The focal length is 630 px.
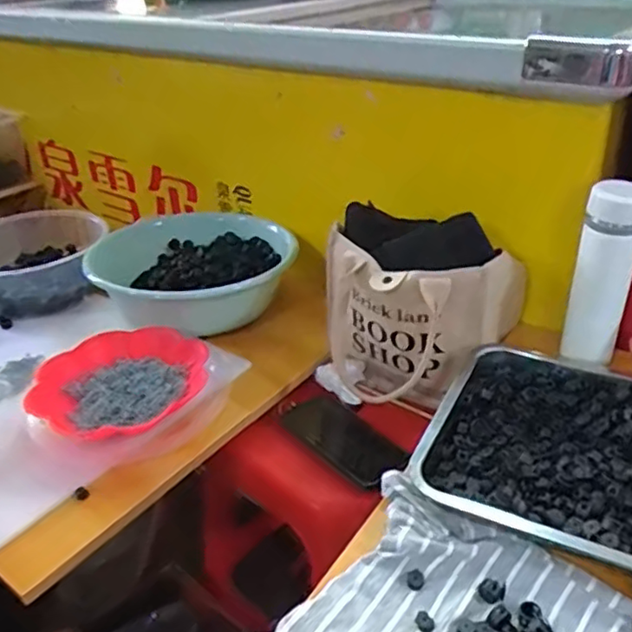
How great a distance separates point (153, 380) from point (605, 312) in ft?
1.762

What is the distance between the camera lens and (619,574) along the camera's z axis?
49.3 centimetres

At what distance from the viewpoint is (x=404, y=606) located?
0.489m

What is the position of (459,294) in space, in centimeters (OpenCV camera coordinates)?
(15.6, -2.4, 67.9)

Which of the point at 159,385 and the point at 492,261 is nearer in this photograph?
the point at 492,261

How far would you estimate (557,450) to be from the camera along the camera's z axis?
592 mm

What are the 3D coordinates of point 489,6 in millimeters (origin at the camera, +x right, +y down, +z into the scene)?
(518, -924, 1851)

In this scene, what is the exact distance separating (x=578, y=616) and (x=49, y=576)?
1.502ft

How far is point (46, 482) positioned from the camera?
673 millimetres

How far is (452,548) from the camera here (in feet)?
1.682

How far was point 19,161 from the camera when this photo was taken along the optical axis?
4.173 ft

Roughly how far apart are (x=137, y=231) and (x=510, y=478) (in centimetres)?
66.8

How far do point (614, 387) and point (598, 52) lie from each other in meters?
0.347

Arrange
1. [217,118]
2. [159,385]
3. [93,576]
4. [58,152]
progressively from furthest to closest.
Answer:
[217,118] → [58,152] → [93,576] → [159,385]

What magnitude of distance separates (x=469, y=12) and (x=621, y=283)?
4.806 ft

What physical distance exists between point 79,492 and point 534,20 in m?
1.851

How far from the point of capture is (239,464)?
77.1 centimetres

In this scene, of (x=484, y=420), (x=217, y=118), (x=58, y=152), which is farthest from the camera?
(x=217, y=118)

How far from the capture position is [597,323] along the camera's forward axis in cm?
71.8

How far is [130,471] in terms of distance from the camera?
69.9cm

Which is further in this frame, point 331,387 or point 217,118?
point 217,118

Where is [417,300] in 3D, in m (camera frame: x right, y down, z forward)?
(0.113, -0.018, 0.700)
